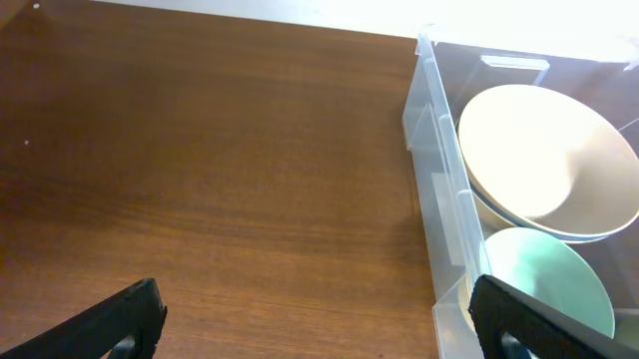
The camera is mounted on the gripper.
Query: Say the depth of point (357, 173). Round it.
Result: 42 centimeters
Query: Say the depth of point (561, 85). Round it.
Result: 43 centimeters
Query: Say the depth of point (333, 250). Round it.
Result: 37 centimeters
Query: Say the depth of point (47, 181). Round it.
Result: 38 centimeters
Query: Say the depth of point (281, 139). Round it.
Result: 44 centimeters
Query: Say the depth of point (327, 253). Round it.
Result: 36 centimeters
